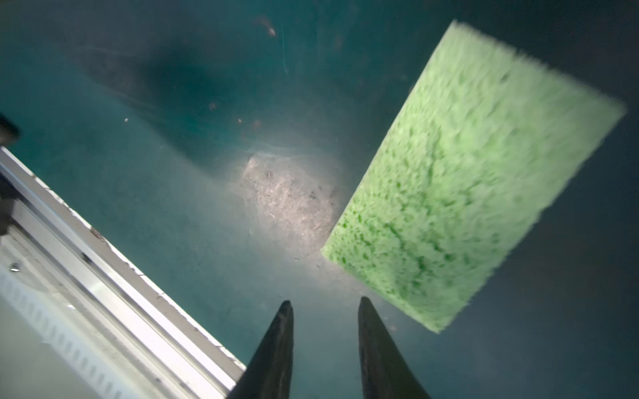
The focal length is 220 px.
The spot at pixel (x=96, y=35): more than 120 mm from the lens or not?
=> Yes
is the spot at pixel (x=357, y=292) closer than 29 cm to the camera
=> Yes
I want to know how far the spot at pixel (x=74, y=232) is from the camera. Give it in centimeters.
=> 19.6
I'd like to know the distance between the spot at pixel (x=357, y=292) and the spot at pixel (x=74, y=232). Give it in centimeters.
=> 24.6
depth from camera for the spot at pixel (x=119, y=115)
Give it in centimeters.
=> 16.5
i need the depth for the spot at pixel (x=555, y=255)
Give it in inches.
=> 4.4
